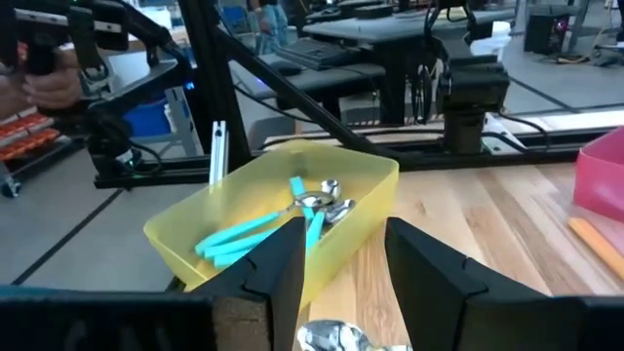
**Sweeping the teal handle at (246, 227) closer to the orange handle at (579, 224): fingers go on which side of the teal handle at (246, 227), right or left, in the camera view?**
left

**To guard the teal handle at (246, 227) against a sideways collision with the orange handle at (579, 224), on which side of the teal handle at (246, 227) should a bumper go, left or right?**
right

